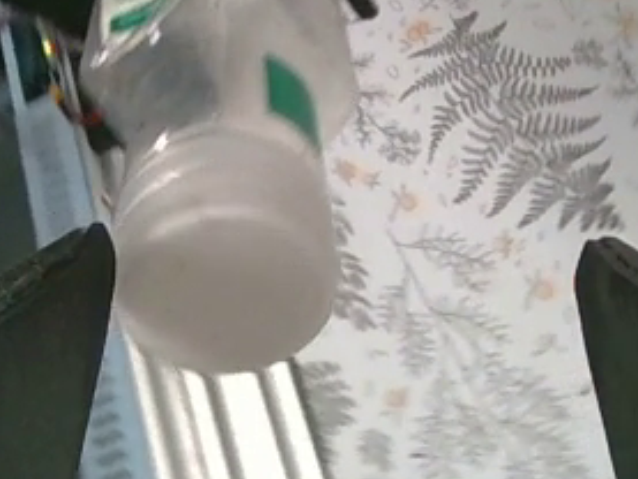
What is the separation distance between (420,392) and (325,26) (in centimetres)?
28.4

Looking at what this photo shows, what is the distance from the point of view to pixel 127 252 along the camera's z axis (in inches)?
6.16

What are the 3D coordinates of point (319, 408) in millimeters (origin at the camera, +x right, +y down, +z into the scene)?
(1, 89, 495)

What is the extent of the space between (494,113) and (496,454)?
185mm

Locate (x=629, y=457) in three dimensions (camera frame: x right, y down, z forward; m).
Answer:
(0.042, 0.029, 0.124)

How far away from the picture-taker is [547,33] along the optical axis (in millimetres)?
513

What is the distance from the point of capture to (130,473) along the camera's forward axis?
1.695 ft

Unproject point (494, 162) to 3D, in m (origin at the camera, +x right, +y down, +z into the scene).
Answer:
(0.098, -0.043, 0.502)

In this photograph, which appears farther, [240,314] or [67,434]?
[240,314]

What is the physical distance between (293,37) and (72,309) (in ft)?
0.335

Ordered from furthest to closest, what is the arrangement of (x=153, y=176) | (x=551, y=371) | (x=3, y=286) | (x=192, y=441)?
(x=192, y=441) > (x=551, y=371) > (x=153, y=176) > (x=3, y=286)

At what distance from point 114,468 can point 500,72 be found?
0.311 m

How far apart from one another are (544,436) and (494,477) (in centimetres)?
3.2

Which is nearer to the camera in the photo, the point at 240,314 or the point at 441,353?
the point at 240,314

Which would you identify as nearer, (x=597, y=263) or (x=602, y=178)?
(x=597, y=263)

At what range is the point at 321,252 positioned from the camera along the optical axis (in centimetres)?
16.0

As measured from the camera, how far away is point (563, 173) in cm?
48.9

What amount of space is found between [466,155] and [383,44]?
90 millimetres

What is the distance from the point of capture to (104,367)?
53.9 centimetres

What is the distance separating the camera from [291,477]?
1.608 feet

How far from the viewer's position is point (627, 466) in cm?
12.6

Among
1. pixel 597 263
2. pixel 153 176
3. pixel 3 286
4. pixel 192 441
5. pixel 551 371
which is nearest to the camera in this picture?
pixel 3 286

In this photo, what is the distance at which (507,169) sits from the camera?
0.498 meters
